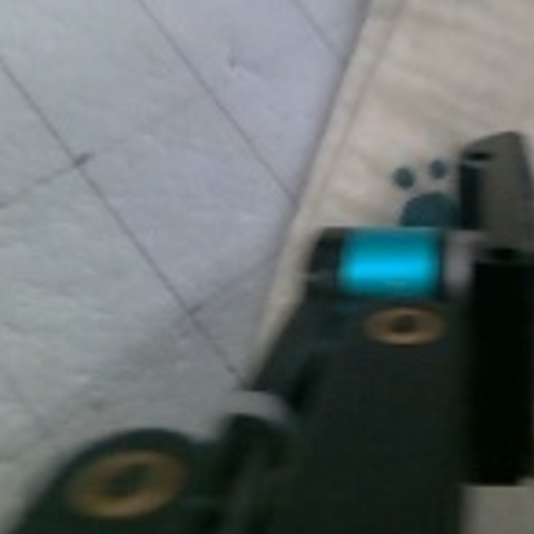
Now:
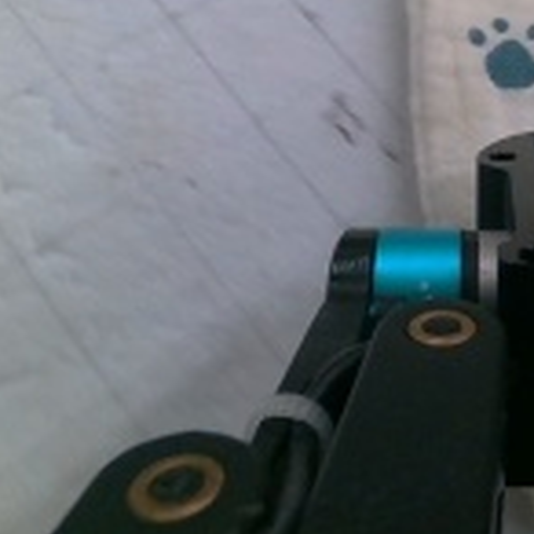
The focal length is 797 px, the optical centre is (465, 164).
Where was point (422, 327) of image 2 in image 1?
on the gripper
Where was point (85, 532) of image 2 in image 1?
on the gripper
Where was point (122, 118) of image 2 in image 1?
hidden
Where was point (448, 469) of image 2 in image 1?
on the gripper
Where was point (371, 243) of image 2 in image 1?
on the gripper
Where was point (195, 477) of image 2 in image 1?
on the gripper
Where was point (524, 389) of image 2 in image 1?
on the gripper
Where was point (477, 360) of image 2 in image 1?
on the gripper
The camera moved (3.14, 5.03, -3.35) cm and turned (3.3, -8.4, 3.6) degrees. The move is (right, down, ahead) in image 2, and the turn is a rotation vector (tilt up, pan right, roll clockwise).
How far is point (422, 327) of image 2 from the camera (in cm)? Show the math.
Same point in image 1: it moves with the camera, so can't triangulate
Estimated depth ≈ 7.3 cm
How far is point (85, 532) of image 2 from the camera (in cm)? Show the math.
Same point in image 1: it moves with the camera, so can't triangulate
Estimated depth ≈ 5.2 cm
